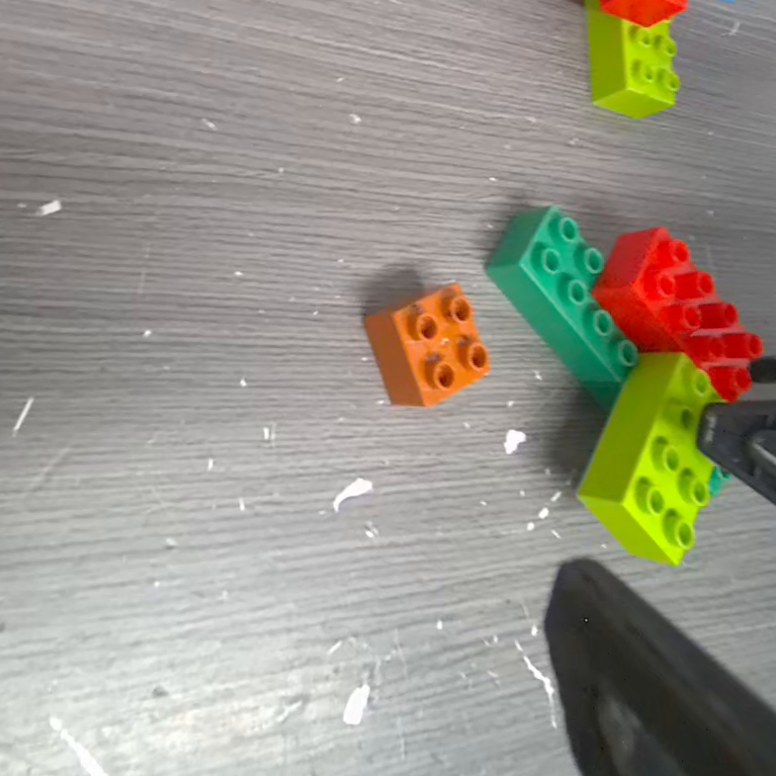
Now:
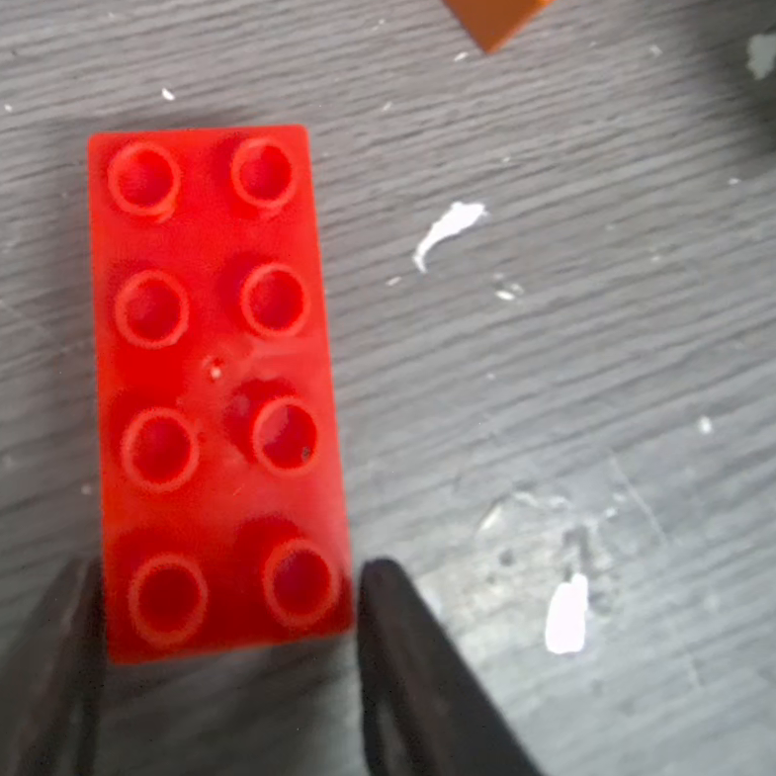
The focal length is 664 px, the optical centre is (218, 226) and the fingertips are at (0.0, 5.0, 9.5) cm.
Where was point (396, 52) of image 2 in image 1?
[352, 391]
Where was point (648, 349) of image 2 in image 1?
[424, 579]
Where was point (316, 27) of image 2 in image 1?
[320, 366]
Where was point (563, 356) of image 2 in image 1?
[386, 572]
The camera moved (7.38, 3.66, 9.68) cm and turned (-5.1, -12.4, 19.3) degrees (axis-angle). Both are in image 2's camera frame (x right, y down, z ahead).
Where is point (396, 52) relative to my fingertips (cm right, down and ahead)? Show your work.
Same point in image 1: (352, 391)
Lens distortion: small, but non-square pixels can throw off triangulation
Depth ≈ 11.9 cm
Right of the camera ≈ 3.2 cm
Down from the camera ≈ -2.9 cm
Offset = (right, down, depth) - fingertips = (3.2, -2.9, 11.9) - (0.0, 5.0, 9.5) = (3.2, -7.9, 2.4) cm
Between the fingers? no
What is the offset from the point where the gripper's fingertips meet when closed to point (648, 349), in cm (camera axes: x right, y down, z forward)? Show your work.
Same point in image 1: (424, 579)
Lens distortion: small, but non-square pixels can throw off triangulation
Depth ≈ 11.4 cm
Right of the camera = (x - centre x) · depth / focal length = (648 - 218) · 11.4 / 664 = 7.4 cm
Down from the camera = (y - centre y) · depth / focal length = (349 - 226) · 11.4 / 664 = 2.1 cm
Offset = (right, down, depth) - fingertips = (7.4, 2.1, 11.4) - (0.0, 5.0, 9.5) = (7.4, -2.9, 1.9) cm
Between the fingers? no
